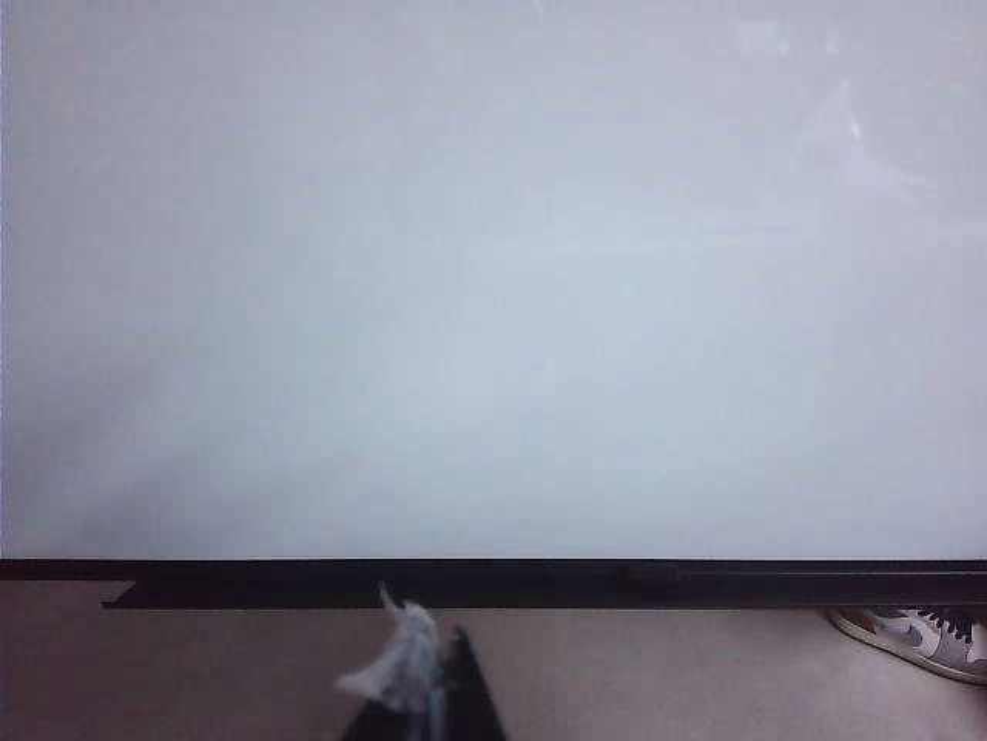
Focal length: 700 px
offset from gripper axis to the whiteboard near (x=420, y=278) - Left by 4.3 centimeters, down by 6.7 centimeters.
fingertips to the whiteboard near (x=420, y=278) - 31.8 centimeters.
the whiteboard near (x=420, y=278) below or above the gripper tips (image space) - Above.
